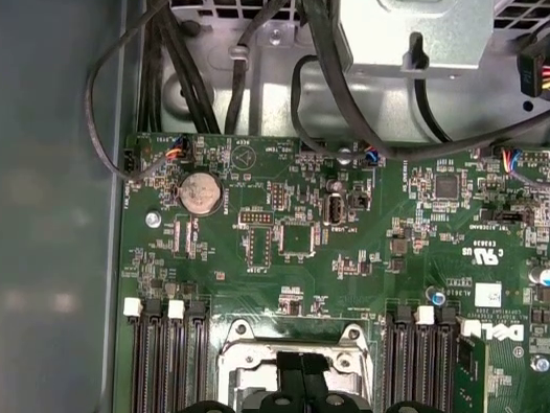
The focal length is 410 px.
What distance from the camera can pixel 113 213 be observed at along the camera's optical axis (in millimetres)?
203

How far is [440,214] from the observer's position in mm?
207

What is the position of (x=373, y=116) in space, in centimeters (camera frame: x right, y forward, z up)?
(5.3, 22.1, 4.8)

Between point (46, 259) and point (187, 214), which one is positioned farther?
point (187, 214)

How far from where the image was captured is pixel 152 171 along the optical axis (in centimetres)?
19.4

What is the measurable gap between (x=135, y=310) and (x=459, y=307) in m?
0.157

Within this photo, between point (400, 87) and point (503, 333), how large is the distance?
136 millimetres

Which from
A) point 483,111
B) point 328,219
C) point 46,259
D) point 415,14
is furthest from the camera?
point 483,111

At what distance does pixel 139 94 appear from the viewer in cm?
22.2

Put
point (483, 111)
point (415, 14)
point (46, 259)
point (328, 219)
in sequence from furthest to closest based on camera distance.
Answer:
1. point (483, 111)
2. point (328, 219)
3. point (46, 259)
4. point (415, 14)

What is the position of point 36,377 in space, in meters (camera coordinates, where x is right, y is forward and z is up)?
(-0.083, 0.143, -0.060)

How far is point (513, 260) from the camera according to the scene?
20.7 cm

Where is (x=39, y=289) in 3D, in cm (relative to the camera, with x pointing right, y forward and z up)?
(-8.3, 14.3, -2.9)

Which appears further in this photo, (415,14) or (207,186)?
(207,186)

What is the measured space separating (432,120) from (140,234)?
0.158 m

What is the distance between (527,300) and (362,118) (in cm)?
13.3

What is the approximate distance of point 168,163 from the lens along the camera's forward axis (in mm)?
208

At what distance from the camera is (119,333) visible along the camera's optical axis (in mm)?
204

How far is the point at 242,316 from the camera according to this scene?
207 millimetres

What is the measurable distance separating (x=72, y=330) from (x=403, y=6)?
172mm

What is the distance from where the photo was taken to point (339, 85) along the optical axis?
141 millimetres
